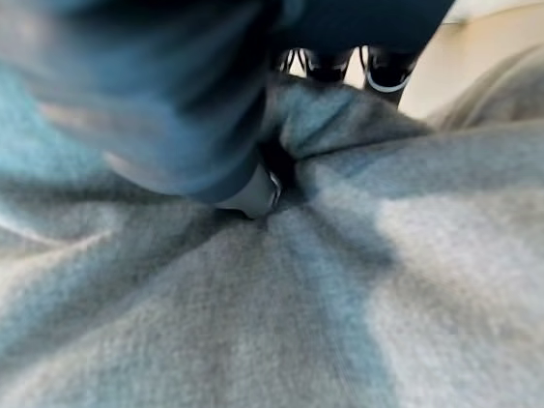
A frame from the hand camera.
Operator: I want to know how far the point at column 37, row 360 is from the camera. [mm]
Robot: approximately 78 mm
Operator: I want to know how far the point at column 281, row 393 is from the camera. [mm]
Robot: approximately 82 mm
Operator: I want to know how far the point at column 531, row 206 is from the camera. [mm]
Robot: approximately 73 mm
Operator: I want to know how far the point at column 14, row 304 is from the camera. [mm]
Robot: approximately 76 mm
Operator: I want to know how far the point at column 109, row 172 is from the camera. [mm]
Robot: approximately 81 mm
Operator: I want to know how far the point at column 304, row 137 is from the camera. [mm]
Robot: approximately 91 mm
